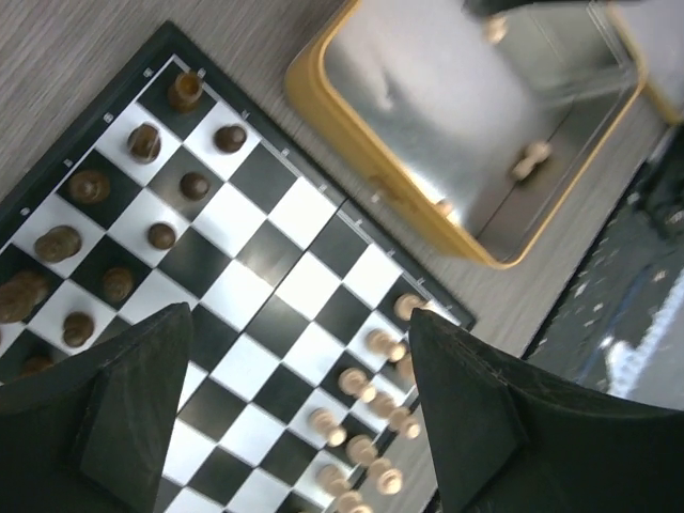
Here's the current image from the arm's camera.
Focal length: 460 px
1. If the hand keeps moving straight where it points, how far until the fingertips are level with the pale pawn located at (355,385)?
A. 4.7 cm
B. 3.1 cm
A.
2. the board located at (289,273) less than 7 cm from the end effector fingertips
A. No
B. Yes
A.
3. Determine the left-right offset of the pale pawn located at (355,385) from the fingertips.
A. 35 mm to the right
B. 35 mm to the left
A.
